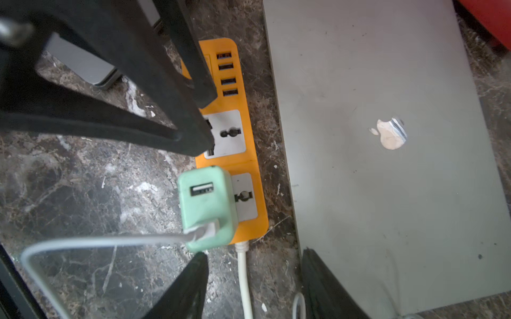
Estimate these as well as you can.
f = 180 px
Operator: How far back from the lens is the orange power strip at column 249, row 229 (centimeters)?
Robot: 14
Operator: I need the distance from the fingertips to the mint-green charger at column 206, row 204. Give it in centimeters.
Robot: 4
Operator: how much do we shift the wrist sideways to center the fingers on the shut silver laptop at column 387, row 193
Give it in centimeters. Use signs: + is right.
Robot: 12
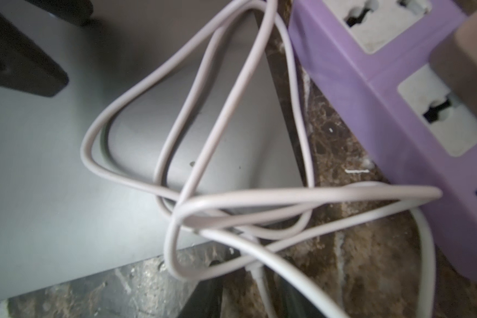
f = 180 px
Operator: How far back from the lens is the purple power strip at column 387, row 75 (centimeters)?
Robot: 8
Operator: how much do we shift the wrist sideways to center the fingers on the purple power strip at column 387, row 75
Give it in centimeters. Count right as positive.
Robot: 6
